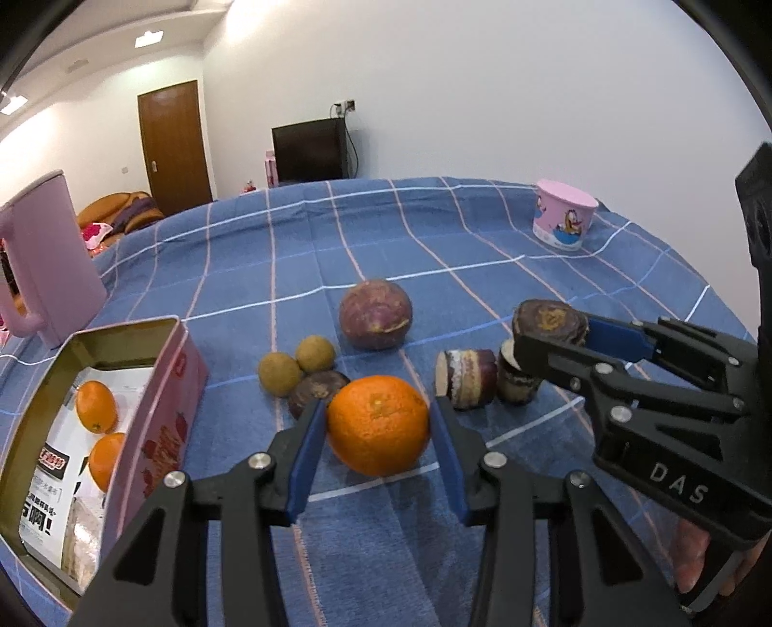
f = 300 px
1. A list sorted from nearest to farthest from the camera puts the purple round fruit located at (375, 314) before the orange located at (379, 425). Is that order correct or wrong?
wrong
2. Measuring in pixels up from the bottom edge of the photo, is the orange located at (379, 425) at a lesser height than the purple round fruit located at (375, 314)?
yes
